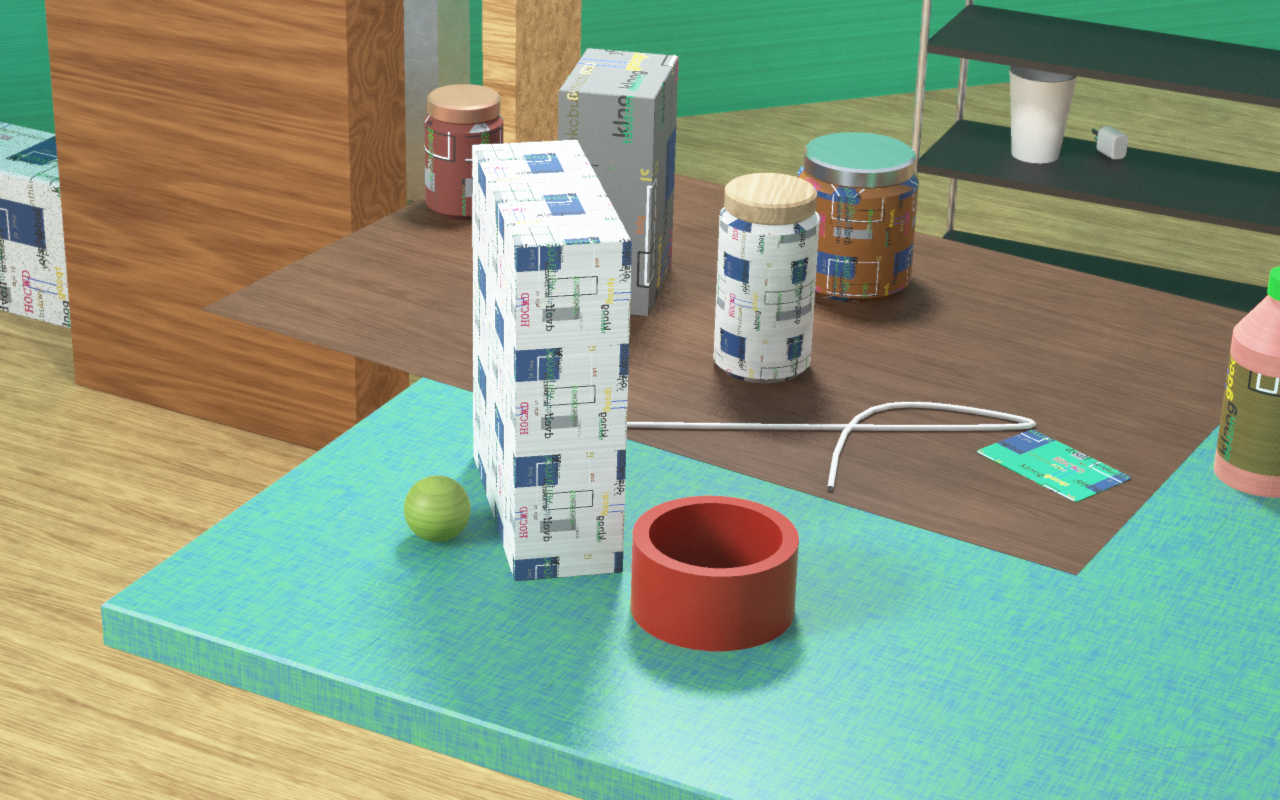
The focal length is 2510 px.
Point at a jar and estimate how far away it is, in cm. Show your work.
Position in the image: (766, 277)
Edge pixels: (759, 382), (772, 173)
Apparent span = √((772 - 759)² + (382 - 173)²) = 209 px
Physical span ≈ 14.2 cm
Depth = focal length × physical span / apparent span = 2510 × 14.2 / 209 = 170.5 cm
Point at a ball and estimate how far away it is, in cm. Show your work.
Position in the image: (437, 508)
Edge pixels: (437, 475), (437, 541)
Apparent span = 541 - 475 = 66 px
Physical span ≈ 3.9 cm
Depth = focal length × physical span / apparent span = 2510 × 3.9 / 66 = 148.3 cm
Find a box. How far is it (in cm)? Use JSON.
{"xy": [629, 150], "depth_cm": 175.2}
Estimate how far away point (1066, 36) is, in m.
3.10
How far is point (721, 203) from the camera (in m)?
2.01
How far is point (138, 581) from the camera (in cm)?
145.0
